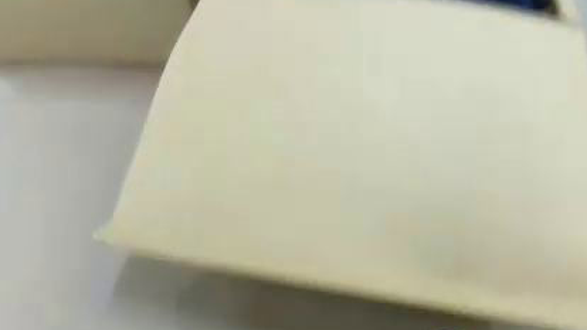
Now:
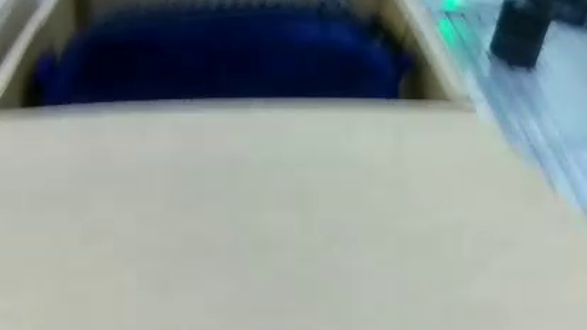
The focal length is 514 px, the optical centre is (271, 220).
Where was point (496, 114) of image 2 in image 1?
out of view
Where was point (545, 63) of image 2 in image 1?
out of view
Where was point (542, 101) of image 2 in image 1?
out of view
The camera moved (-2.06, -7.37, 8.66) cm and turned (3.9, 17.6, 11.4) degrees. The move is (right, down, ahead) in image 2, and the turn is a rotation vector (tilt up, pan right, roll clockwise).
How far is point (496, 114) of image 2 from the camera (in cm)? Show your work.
Same point in image 1: out of view, so can't triangulate
Depth ≈ 61.0 cm
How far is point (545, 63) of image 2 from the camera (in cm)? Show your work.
Same point in image 1: out of view, so can't triangulate
Depth ≈ 70.8 cm
